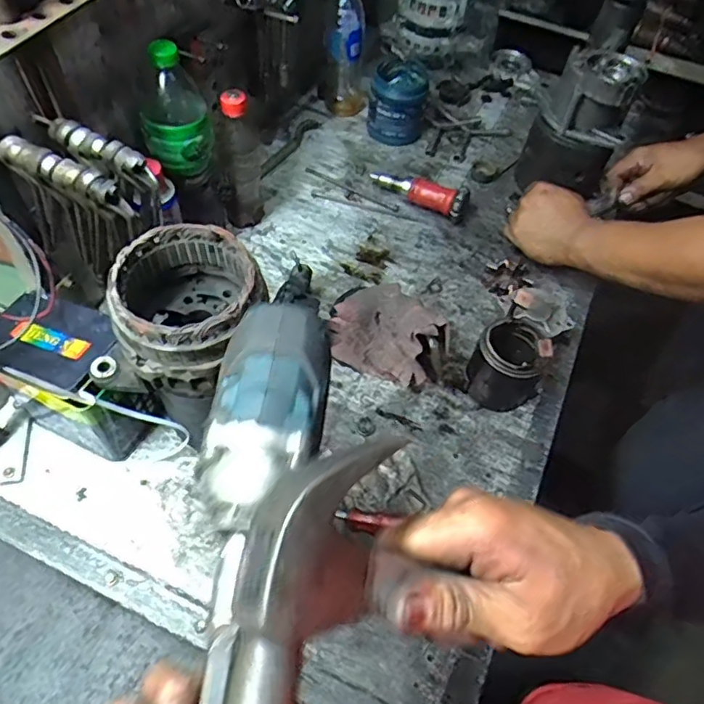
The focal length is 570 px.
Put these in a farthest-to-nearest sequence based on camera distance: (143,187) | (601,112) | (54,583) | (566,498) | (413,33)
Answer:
(566,498)
(413,33)
(601,112)
(54,583)
(143,187)

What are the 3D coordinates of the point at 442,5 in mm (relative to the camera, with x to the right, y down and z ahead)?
(161, -618, 1011)

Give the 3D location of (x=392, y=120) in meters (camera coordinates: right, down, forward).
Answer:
(0.067, -0.382, 0.938)

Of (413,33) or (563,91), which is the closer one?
(563,91)

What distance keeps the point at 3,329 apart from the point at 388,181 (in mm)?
572

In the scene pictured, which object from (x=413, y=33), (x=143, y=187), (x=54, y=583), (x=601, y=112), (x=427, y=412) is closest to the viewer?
(x=143, y=187)

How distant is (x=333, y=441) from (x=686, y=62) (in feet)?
4.822

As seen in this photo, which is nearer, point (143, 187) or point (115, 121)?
point (143, 187)

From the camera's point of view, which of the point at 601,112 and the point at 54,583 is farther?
the point at 601,112

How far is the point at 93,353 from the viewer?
0.537 m

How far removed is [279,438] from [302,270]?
1.496ft

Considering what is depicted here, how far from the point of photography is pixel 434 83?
112.7 cm

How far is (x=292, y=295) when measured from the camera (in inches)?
25.95

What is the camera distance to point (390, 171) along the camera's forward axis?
92.8cm

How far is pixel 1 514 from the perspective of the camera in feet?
1.911

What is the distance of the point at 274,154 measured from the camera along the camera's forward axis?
0.938 meters

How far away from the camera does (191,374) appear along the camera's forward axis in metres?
0.468

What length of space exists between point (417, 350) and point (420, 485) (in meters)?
0.151

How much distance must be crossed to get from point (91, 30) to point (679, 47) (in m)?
1.486

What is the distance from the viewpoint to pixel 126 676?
532mm

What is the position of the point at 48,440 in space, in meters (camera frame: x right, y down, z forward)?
(-0.331, 0.096, 0.620)

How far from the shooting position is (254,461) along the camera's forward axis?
279mm

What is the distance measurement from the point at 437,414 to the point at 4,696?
0.507m
